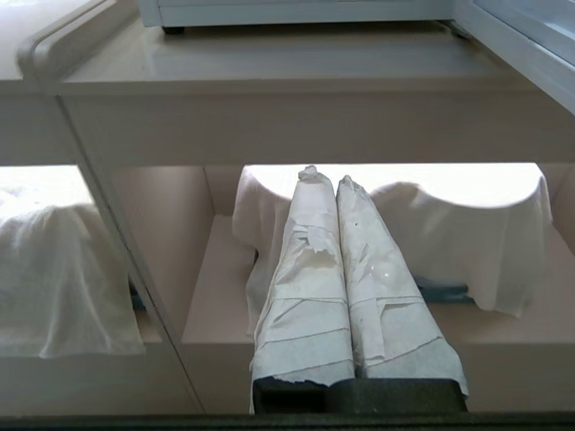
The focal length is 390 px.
Quick one: depth of the spot at 182,136? Give it in millimeters. Answer: About 412 millimetres.
Tell me if the spot at 173,354 is beyond 2000 millimetres from the camera. Answer: No.
ok so the spot at 10,59 and the spot at 115,269, which one is further away from the camera in this shot Answer: The spot at 115,269.
